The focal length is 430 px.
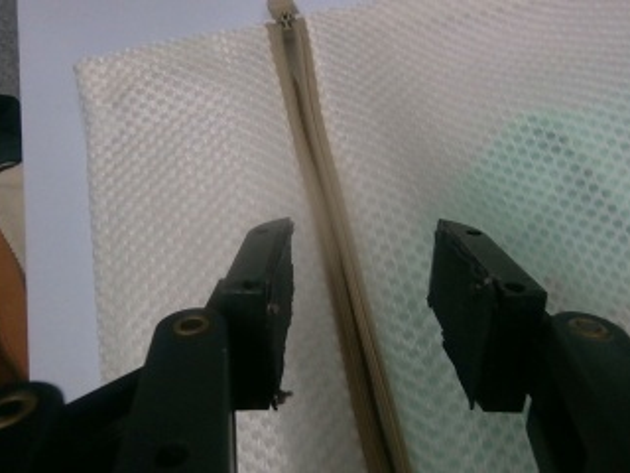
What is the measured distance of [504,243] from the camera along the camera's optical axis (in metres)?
0.14

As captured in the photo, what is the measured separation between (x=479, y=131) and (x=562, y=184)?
0.03 meters

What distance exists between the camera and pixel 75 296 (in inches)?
5.76

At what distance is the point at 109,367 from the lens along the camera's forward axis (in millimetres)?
138

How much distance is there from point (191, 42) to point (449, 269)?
134 mm

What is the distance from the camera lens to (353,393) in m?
0.13

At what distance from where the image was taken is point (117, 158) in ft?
0.51

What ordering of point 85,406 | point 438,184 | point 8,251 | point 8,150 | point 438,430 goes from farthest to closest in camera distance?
1. point 8,150
2. point 8,251
3. point 438,184
4. point 438,430
5. point 85,406

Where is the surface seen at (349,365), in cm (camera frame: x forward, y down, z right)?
(13.5, 4.1, 1.1)

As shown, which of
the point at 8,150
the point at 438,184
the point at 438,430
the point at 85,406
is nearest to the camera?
the point at 85,406

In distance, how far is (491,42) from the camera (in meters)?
0.16

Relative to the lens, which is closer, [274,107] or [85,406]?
[85,406]

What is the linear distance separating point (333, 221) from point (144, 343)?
7.3 cm

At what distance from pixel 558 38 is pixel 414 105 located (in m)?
0.06

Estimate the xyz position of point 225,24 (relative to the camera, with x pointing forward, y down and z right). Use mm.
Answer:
(175, -87, -37)

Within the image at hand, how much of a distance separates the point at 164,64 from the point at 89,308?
0.09m

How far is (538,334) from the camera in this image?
0.235ft

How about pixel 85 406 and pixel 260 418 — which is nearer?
pixel 85 406

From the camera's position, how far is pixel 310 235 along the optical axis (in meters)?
0.15

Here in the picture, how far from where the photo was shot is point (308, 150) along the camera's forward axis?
0.15 meters

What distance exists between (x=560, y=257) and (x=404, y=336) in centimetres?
5.7

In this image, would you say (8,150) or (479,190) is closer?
(479,190)

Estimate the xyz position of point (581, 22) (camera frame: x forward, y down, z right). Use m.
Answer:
(0.161, -0.082, 0.102)
